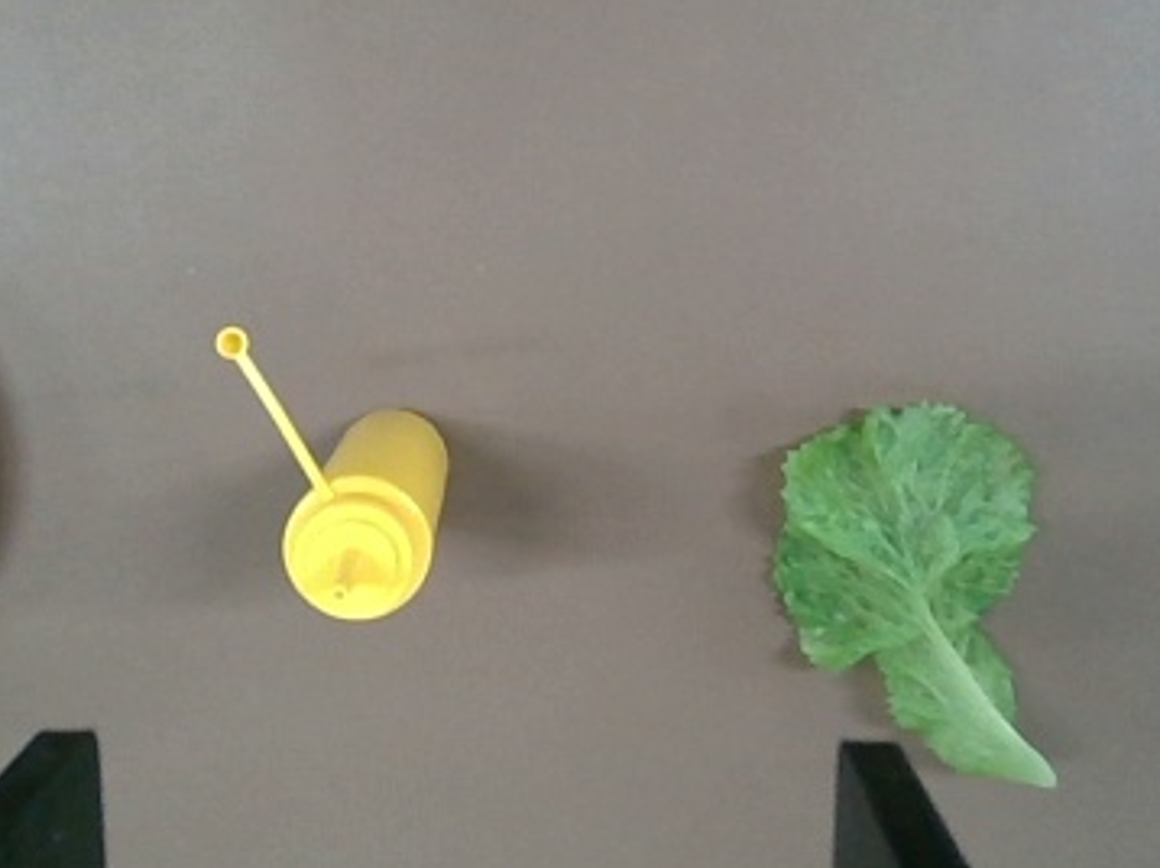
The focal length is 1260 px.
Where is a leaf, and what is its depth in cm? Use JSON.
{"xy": [912, 526], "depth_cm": 52.6}
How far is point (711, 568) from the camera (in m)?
0.55
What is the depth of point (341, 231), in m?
0.53
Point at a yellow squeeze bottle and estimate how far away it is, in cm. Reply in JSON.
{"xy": [354, 548], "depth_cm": 39.1}
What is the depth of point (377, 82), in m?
0.53
